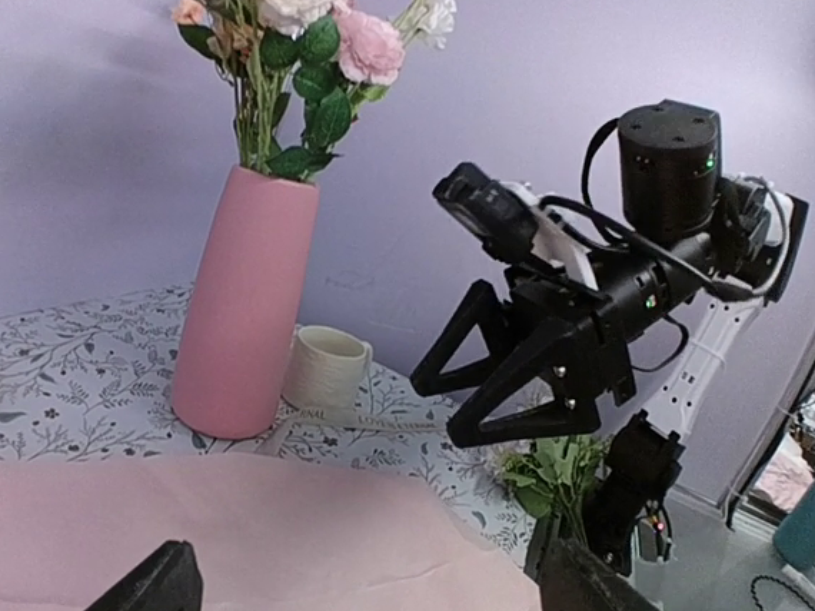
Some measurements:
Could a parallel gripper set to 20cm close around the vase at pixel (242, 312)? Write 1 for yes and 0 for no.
1
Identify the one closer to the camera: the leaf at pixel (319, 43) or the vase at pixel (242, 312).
The leaf is in front.
